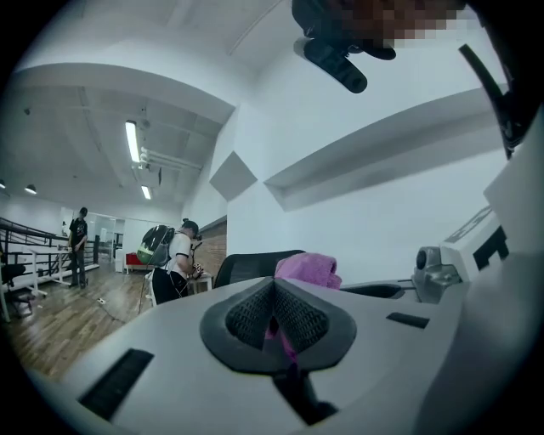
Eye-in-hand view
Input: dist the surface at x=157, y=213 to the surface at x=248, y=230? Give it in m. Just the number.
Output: 5.43
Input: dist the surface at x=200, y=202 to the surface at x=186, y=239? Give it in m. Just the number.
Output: 1.08
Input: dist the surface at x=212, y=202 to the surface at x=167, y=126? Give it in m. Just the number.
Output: 1.89
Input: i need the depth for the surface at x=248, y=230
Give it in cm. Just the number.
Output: 71
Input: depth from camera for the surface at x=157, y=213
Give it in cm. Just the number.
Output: 401
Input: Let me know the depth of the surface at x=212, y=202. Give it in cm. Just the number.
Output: 155
